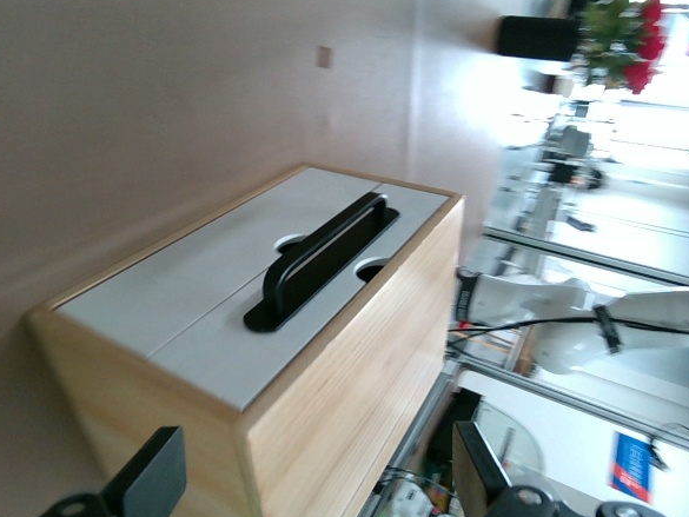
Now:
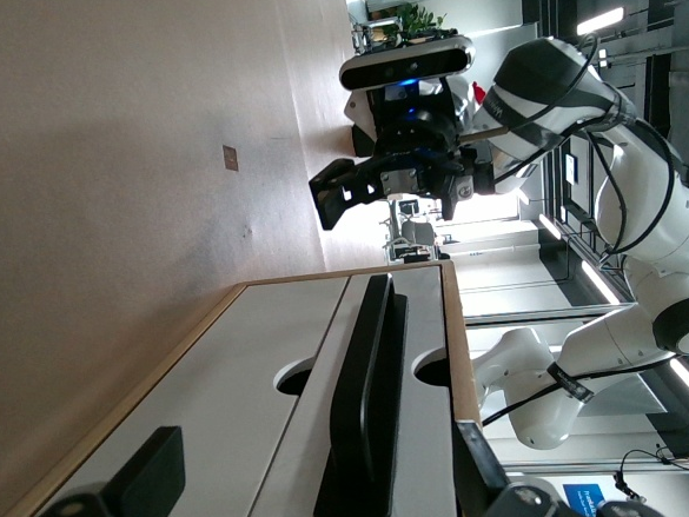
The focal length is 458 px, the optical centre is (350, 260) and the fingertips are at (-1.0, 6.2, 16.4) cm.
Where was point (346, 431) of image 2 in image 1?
[271, 283]
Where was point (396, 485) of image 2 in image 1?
[290, 320]
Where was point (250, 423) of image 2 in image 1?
[247, 261]
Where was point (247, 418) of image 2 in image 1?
[248, 258]
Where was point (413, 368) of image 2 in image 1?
[361, 264]
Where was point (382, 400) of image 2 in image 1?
[318, 275]
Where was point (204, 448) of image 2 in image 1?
[216, 266]
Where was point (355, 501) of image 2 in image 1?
[265, 318]
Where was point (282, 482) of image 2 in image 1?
[242, 296]
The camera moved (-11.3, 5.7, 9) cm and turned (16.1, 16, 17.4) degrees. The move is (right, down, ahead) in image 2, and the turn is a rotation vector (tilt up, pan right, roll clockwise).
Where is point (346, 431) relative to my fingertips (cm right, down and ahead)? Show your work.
Same point in image 1: (271, 283)
Lens distortion: small
With the camera's turn undone = (271, 283) rotated by (-16.1, -16, -17.4) degrees = (154, 474)
Parallax in x = 154 - 346 = -192 px
Pixels from centre = 154 - 350 = -196 px
Depth = (focal length * move right - pixels from centre * move ahead) / parallax = (458 * (-11.3) - (-196) * 9) / (-192) = (-5175.4 - (-1764)) / (-192) = -3411.4 / (-192) = 17.8 cm
Right of the camera = (x - centre x) * depth / focal length = (346 - 350) * 17.8 / 458 = -0.2 cm
Down from the camera = (y - centre y) * depth / focal length = (431 - 260) * 17.8 / 458 = 6.6 cm
Offset = (right, down, depth) - fingertips = (-0.2, 6.6, 17.8) - (-1.0, 6.2, 16.4) = (0.8, 0.4, 1.4) cm
If I closed now, would that point be between the fingertips? maybe
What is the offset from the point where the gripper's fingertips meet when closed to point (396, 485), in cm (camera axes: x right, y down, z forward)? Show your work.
Same point in image 1: (290, 320)
Lens distortion: small
With the camera's turn undone = (290, 320) rotated by (-16.1, -16, -17.4) degrees = (187, 509)
Parallax in x = 187 - 396 = -209 px
Pixels from centre = 187 - 350 = -163 px
Depth = (focal length * move right - pixels from centre * move ahead) / parallax = (458 * (-11.3) - (-163) * 9) / (-209) = (-5175.4 - (-1467)) / (-209) = -3708.4 / (-209) = 17.7 cm
Right of the camera = (x - centre x) * depth / focal length = (396 - 350) * 17.7 / 458 = 1.8 cm
Down from the camera = (y - centre y) * depth / focal length = (485 - 260) * 17.7 / 458 = 8.7 cm
Offset = (right, down, depth) - fingertips = (1.8, 8.7, 17.7) - (-1.0, 6.2, 16.4) = (2.8, 2.5, 1.3) cm
If I closed now, would that point be between the fingertips? no
